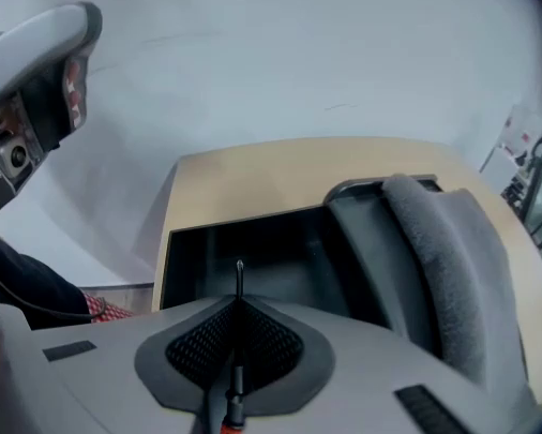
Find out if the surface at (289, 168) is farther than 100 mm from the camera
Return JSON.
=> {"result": true}
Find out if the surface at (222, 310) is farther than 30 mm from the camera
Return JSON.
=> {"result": true}
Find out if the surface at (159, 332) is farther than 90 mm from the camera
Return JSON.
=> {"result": false}
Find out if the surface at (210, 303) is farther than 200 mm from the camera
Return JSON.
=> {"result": false}
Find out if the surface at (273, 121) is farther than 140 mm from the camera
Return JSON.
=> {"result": true}
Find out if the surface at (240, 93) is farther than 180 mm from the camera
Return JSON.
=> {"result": true}
